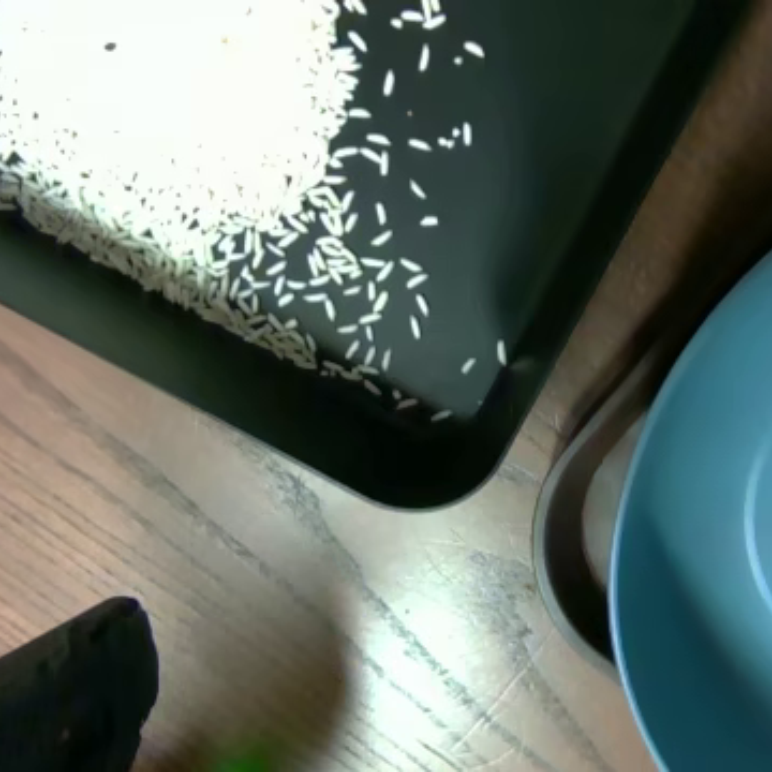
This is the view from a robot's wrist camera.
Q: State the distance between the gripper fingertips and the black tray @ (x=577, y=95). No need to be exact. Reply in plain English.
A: About 0.15 metres.
